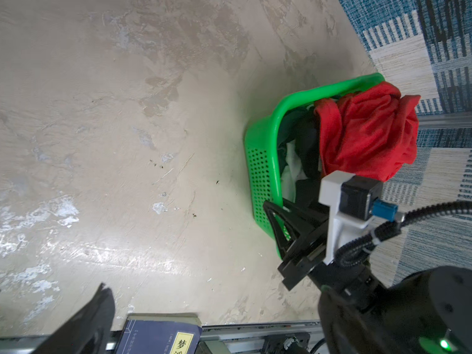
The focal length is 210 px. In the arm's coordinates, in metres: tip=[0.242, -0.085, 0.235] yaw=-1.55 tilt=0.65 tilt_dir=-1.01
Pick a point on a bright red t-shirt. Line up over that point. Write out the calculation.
Bright red t-shirt: at (368, 134)
Spot straight below the gripper: (124, 198)
Gap right in the picture ≈ 0.345 m
Gap up in the picture ≈ 0.082 m
Picture right, in the arm's axes = (cos(yaw), sin(yaw)) = (cos(-1.55), sin(-1.55)) = (0.021, -1.000)
Picture up, in the arm's axes = (-sin(yaw), cos(yaw)) = (1.000, 0.021)
Move = gap right × picture right + gap up × picture up = 0.345 × (0.021, -1.000) + 0.082 × (1.000, 0.021) = (0.089, -0.343) m
Goal = tip + move = (0.242, -0.085) + (0.089, -0.343) = (0.331, -0.428) m
Length of the move = √(0.089² + (-0.343)²) = 0.354 m
Lined up before moving (within 0.02 m)? 0.354 ≥ 0.02, so no
